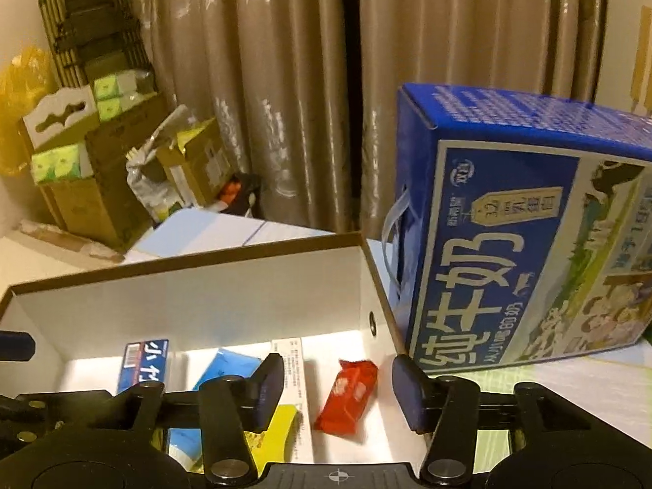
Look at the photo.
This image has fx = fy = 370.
[request] which way does the red snack packet need to move to get to the box at column 551, row 223? left or right?
[reply] Right.
[request] Is the red snack packet under 0.057 m across?
[reply] Yes.
[request] Toward the red snack packet, does the box at column 551, row 223 need to move up or down in the image?
[reply] Down.
